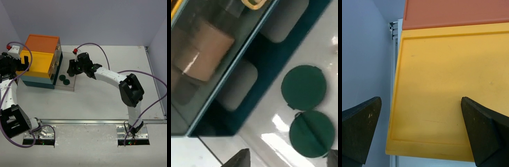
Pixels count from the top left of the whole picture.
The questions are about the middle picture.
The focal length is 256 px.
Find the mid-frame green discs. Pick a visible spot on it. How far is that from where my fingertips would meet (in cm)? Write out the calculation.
Where the fingertips would meet: at (287, 156), depth ≈ 14.9 cm
Mid-frame green discs: at (304, 87), depth ≈ 29.1 cm
Ahead = object depth - fingertip depth = 29.1 - 14.9 = 14.2 cm
Right of the fingertips ≈ 1.6 cm
Down from the fingertips ≈ -5.6 cm
Straight-line distance = √(ahead² + right² + down²) = √(14.2² + 1.6² + (-5.6)²) = 15.3 cm
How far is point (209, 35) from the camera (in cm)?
20.4
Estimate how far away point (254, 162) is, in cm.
32.1
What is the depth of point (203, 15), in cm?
18.9
